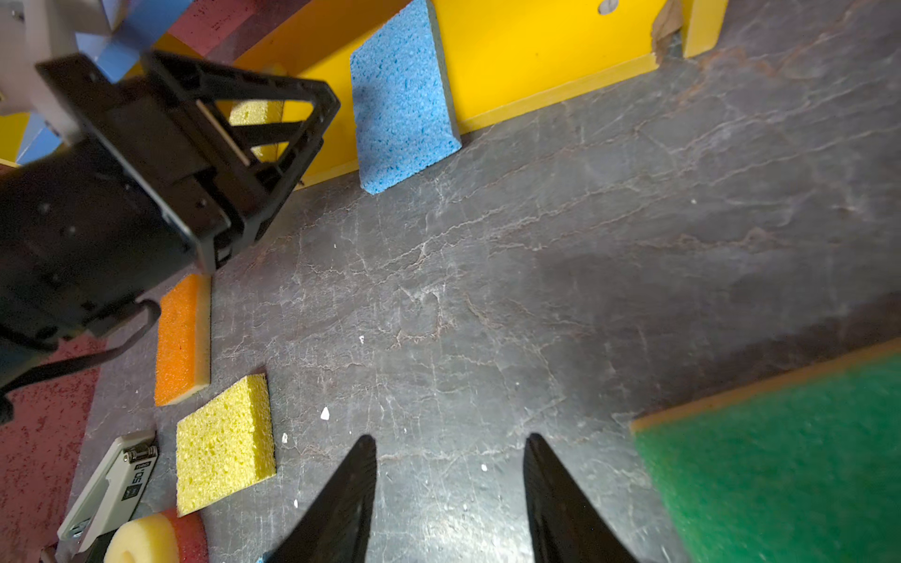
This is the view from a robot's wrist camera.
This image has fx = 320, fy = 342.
Operator: Straight-line distance, gripper fingertips to the blue sponge at pixel (405, 97)?
Robot: 205mm.
